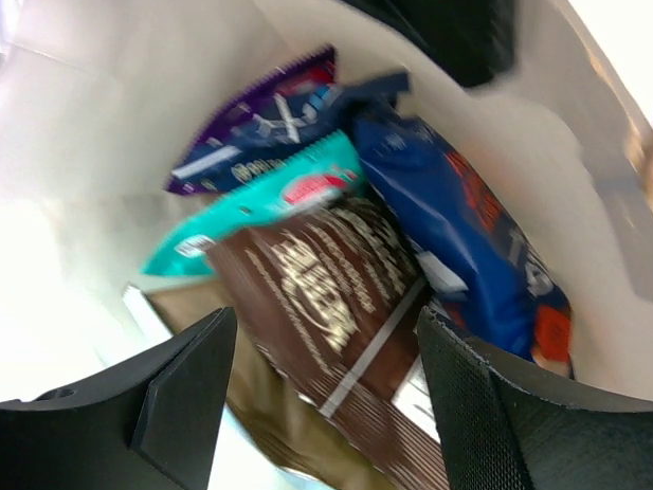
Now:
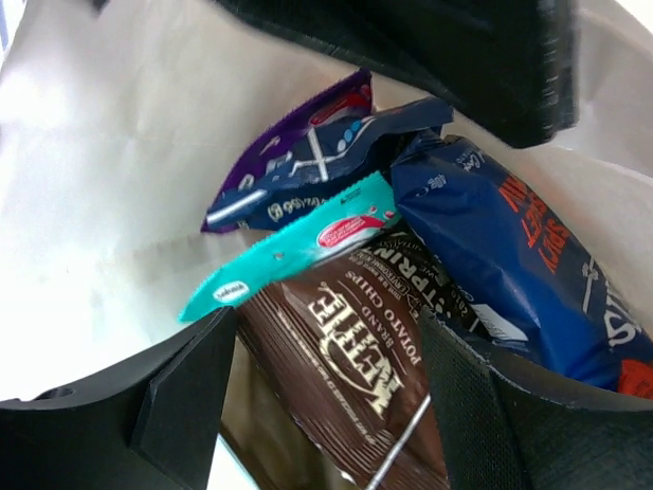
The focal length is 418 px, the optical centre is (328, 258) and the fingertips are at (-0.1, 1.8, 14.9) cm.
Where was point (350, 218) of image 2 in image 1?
[314, 175]
